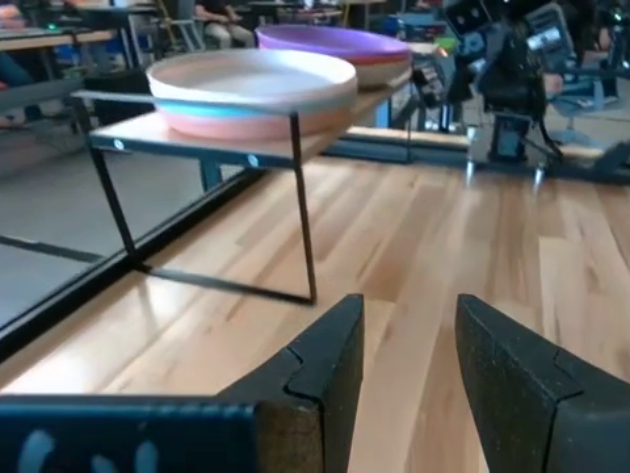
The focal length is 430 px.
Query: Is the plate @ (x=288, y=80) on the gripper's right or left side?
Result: left
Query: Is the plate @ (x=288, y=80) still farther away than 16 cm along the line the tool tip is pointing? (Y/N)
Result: Y
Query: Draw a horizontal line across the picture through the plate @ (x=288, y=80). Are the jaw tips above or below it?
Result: below
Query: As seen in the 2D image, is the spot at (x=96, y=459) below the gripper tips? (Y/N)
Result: Y
